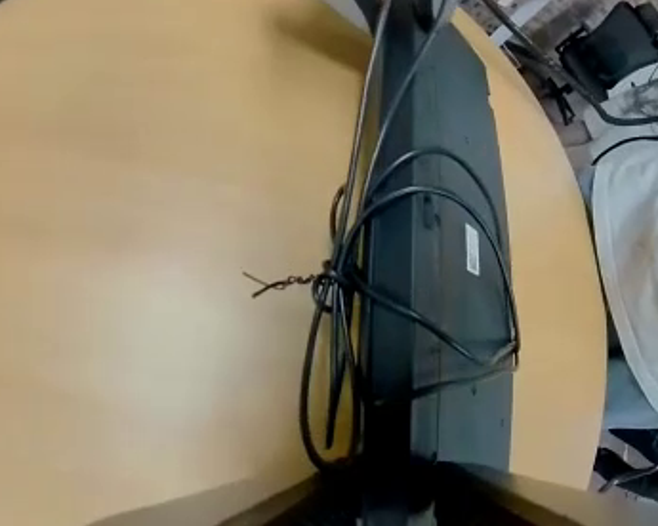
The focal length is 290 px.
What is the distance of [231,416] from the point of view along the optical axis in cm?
12.0

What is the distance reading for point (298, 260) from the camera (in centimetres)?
15.0

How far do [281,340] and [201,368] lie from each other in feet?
0.128

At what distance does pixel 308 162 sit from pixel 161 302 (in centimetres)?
10.4

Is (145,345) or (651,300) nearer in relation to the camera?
(145,345)

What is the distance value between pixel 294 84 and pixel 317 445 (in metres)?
0.210

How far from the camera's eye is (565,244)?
0.227m

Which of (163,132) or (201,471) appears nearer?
(201,471)

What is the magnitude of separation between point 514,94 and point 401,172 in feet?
0.862

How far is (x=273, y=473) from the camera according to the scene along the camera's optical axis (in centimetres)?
11.6

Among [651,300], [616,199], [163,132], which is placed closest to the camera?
[163,132]

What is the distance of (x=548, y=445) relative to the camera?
0.161 m

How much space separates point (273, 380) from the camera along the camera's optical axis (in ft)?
0.425

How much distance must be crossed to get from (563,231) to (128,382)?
352mm

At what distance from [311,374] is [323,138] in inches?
5.30

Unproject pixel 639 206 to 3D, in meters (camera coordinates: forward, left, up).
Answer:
(0.205, -0.324, 0.082)

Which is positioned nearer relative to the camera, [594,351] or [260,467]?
[260,467]

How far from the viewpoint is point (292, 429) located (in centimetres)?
12.4

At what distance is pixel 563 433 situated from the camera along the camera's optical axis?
169mm

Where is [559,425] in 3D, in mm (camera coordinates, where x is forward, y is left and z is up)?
(170, -196, -136)

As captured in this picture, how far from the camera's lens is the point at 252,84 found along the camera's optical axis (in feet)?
0.565

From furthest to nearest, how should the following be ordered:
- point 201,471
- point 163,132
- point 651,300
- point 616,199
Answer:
point 616,199
point 651,300
point 163,132
point 201,471

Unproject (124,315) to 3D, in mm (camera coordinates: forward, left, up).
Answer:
(121, 93, -20)
